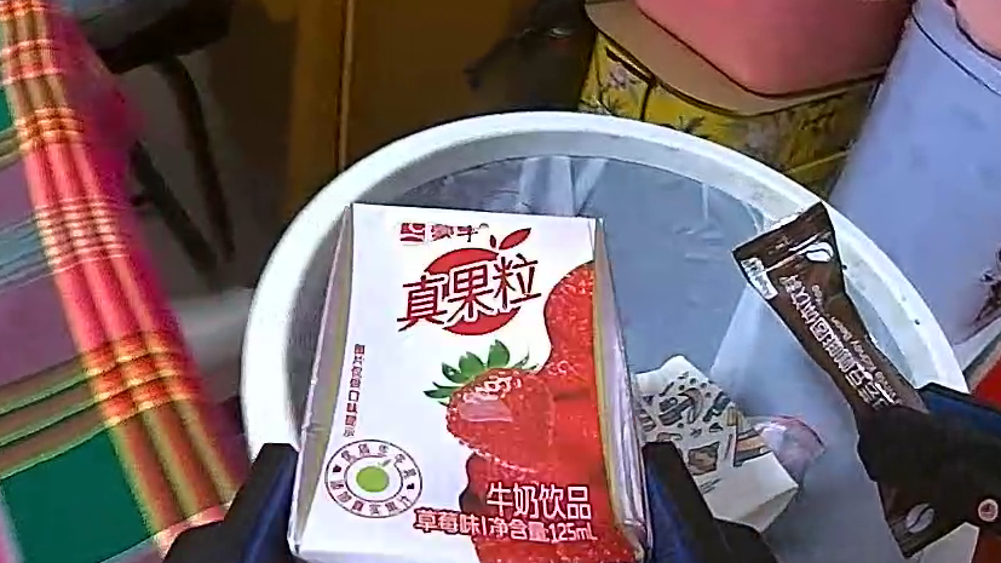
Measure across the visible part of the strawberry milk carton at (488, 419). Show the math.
True size ≈ 5.1 cm
Edges: (307, 410), (636, 428)
Apparent size = √((636 − 307)² + (428 − 410)²) = 329 px
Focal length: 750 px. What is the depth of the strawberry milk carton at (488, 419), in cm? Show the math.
Depth = focal length × true size ÷ apparent size = 750 × 5.1 ÷ 329 = 11.6 cm
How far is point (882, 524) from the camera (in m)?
0.223
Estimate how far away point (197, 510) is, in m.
0.170
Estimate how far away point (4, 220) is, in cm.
22.6
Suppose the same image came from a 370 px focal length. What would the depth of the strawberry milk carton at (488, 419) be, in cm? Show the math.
Depth = focal length × true size ÷ apparent size = 370 × 5.1 ÷ 329 = 5.7 cm
